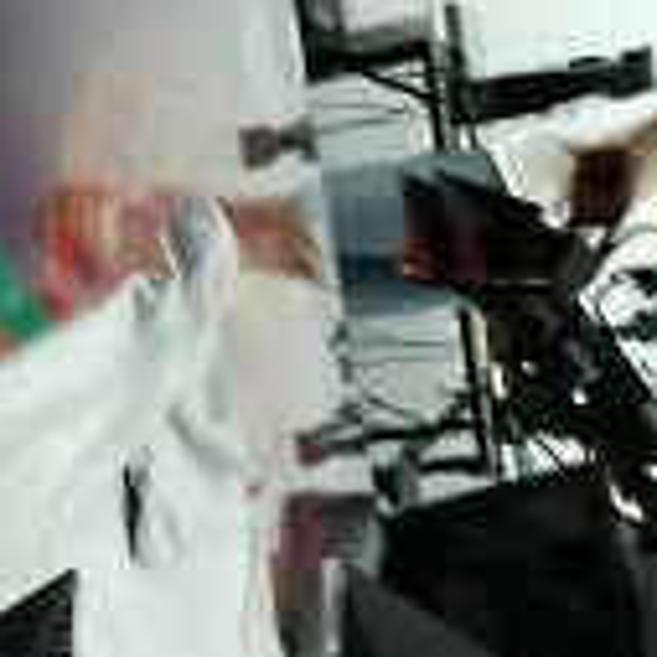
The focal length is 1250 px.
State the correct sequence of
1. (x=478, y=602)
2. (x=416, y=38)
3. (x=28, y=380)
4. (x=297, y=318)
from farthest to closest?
(x=416, y=38), (x=478, y=602), (x=297, y=318), (x=28, y=380)

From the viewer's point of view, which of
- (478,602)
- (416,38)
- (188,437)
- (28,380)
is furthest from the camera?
(416,38)

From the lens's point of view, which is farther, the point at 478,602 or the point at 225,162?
the point at 478,602

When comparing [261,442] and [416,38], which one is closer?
[261,442]

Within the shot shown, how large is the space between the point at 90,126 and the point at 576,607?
1371mm

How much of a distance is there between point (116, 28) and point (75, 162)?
0.408 feet

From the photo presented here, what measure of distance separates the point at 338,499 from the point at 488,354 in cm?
160.8

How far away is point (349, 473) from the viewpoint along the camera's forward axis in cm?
124.5

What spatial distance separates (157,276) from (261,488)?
24.7 centimetres

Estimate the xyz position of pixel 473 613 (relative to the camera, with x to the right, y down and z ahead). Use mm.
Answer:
(220, 431, 1888)

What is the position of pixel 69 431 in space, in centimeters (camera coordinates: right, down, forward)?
(-12.1, 4.8, 57.6)

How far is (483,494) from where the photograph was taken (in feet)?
6.290

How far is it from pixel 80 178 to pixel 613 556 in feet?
4.483

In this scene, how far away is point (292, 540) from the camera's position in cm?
100.4

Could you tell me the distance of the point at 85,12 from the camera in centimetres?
66.8

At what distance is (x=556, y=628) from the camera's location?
1.834 m

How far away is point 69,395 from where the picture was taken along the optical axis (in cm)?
58.1

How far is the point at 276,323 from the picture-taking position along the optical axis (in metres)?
1.009

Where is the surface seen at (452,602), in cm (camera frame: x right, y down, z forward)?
(19.0, 41.9, 190.2)

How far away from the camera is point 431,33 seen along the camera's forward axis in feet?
8.726

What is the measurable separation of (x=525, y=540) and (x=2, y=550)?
1464mm

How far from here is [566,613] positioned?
72.12 inches

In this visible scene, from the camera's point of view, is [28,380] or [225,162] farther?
[225,162]
